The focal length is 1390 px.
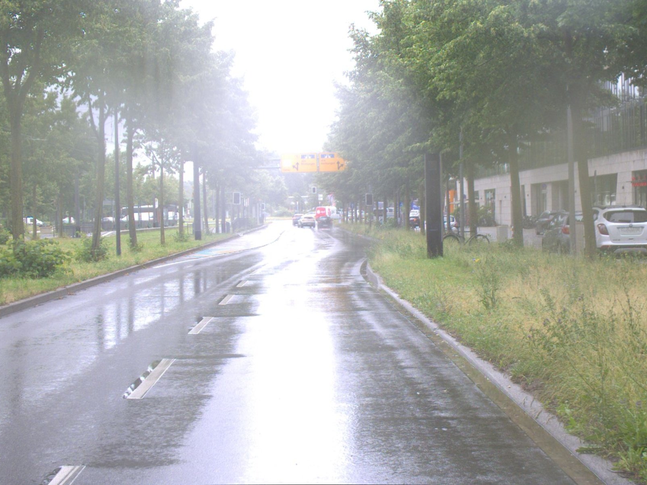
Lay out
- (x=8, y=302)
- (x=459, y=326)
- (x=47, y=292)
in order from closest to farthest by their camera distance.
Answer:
(x=459, y=326) → (x=8, y=302) → (x=47, y=292)

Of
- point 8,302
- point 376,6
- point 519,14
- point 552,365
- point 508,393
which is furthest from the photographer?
point 376,6

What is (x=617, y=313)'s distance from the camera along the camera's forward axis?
13.2 metres

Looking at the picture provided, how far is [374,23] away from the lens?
47564 millimetres

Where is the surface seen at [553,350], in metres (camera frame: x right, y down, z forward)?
(1.88, 0.88, 11.35)

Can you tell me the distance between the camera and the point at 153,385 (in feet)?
39.2

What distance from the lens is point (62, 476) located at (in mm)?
7847

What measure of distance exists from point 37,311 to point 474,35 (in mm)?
13980

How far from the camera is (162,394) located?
445 inches

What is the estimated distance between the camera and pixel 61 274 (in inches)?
1024

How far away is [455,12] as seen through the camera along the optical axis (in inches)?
1173

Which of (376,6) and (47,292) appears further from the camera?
(376,6)

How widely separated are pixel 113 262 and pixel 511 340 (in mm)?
21380

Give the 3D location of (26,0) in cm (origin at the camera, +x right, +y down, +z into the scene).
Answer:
(-575, -467, 2681)

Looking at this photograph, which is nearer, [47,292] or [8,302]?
[8,302]

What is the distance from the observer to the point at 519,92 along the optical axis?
28.1 metres

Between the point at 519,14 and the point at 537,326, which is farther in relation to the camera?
the point at 519,14

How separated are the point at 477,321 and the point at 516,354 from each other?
3308 mm

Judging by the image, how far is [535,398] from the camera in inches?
424

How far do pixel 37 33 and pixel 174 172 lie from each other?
31.2 metres

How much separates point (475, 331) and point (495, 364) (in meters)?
2.40

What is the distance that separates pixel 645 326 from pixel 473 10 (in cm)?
1737

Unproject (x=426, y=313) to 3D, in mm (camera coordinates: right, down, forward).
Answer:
(1510, 1025, 20268)
